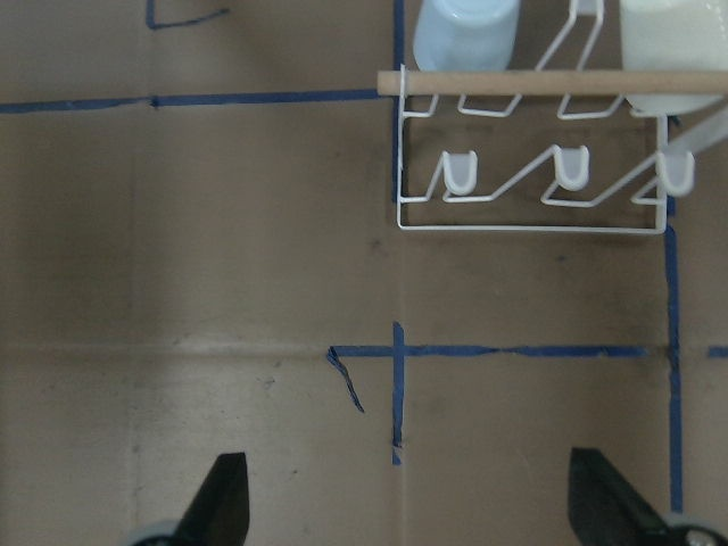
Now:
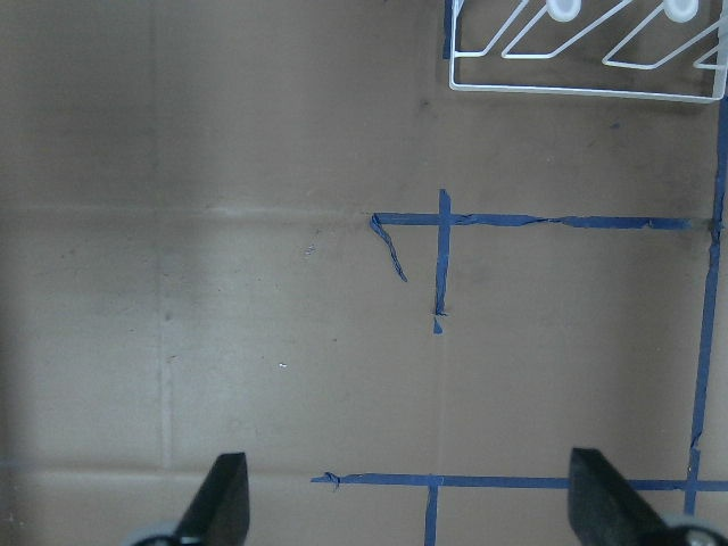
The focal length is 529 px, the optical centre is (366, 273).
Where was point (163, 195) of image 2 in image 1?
[135, 332]
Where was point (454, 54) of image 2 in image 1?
[400, 199]
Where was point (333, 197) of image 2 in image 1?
[292, 331]
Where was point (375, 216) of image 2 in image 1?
[332, 349]
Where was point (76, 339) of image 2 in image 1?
[51, 471]
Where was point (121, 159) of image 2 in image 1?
[99, 301]
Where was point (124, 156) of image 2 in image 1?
[102, 297]
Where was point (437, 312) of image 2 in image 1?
[395, 442]
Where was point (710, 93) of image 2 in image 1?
[653, 226]
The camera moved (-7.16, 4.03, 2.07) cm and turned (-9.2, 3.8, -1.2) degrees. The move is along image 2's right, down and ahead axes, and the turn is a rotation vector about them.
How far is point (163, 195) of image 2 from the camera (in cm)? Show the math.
In image 1: (135, 332)
Lens distortion: small
Without the rotation = (135, 332) rotated by (9.2, -3.8, 1.2) degrees = (93, 242)
Disparity in x = 93 − 163 = -70 px
Pixels from centre = 93 − 366 = -273 px
Depth = (focal length × move right − pixels from centre × move ahead) ÷ disparity = (529 × (-7.16) − (-273) × 2.07) ÷ (-70) = (-3787.64 − (-565.11)) ÷ (-70) = -3222.53 ÷ (-70) = 46.0 cm
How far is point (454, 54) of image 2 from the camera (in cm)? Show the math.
In image 1: (400, 199)
Lens distortion: small
Without the rotation = (400, 199) rotated by (9.2, -3.8, 1.2) degrees = (368, 110)
Disparity in x = 368 − 454 = -86 px
Pixels from centre = 368 − 366 = 2 px
Depth = (focal length × move right − pixels from centre × move ahead) ÷ disparity = (529 × (-7.16) − 2 × 2.07) ÷ (-86) = (-3787.64 − 4.14) ÷ (-86) = -3791.78 ÷ (-86) = 44.1 cm
